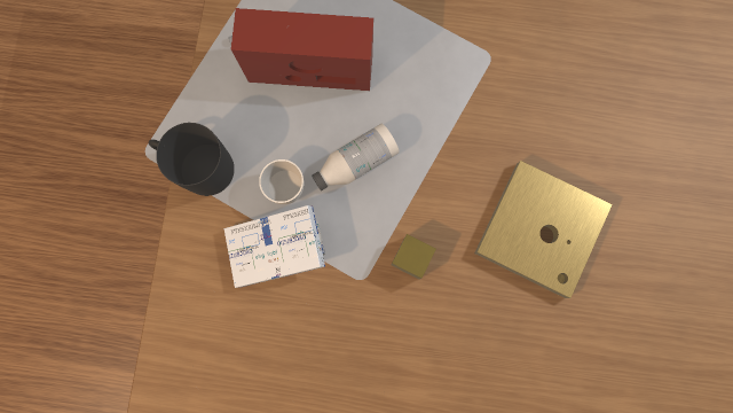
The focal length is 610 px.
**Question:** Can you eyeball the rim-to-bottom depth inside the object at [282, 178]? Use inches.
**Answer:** 1.9

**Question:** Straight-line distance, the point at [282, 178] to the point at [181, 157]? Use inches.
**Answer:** 6.7

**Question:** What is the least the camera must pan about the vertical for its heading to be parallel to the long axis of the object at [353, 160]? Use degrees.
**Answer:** 58

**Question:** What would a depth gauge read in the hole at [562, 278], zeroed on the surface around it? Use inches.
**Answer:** 0.7

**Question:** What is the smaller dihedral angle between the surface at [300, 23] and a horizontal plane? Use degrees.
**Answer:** 0

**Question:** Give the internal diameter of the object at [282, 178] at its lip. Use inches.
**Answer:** 2.6

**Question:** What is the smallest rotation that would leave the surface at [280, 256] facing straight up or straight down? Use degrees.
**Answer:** 19

